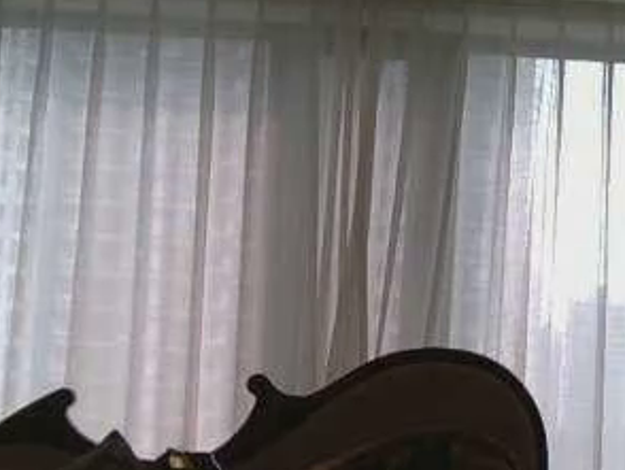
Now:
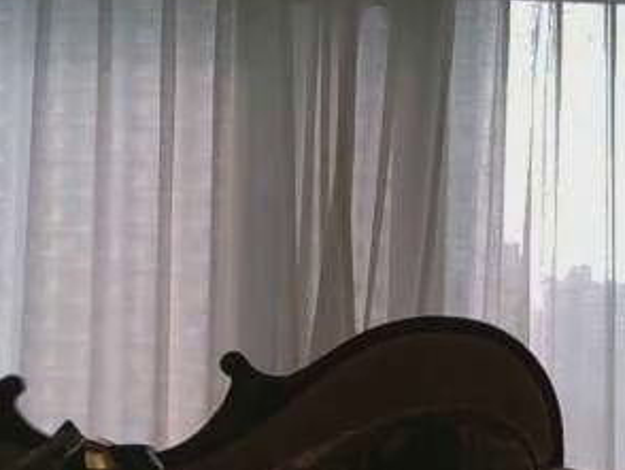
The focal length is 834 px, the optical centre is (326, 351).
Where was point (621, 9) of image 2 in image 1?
[619, 69]
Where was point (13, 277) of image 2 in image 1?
[63, 297]
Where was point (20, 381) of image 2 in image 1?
[71, 394]
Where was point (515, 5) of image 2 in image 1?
[522, 63]
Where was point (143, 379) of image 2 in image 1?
[175, 393]
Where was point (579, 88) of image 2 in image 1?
[578, 140]
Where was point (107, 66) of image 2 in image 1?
[152, 110]
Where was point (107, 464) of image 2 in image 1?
[184, 463]
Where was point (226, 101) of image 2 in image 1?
[258, 144]
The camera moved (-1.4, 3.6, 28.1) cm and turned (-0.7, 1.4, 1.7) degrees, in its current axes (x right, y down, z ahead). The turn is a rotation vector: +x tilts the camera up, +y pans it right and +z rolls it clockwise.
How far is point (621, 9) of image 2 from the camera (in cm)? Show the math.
Same point in image 1: (619, 69)
Lens distortion: small
Without the rotation = (619, 69) rotated by (0.7, -1.4, -1.7) degrees = (589, 52)
Parallax in y = 52 - 9 = 43 px
Pixels from centre = 52 - 351 = -299 px
Depth = (focal length × move down - pixels from centre × move ahead) / parallax = (834 × 3.6 - (-299) × 28.1) / 43 = (3002.4 - (-8401.9)) / 43 = 11404.3 / 43 = 265.2 cm
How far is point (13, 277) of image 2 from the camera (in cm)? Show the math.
Same point in image 1: (63, 297)
Lens distortion: small
Without the rotation = (63, 297) rotated by (0.7, -1.4, -1.7) degrees = (39, 294)
Parallax in x = 39 - 13 = 26 px
Pixels from centre = 39 - 326 = -287 px
Depth = (focal length × move right - pixels from centre × move ahead) / parallax = (834 × (-1.4) - (-287) × 28.1) / 26 = (-1167.6 - (-8064.7)) / 26 = 6897.1 / 26 = 265.3 cm
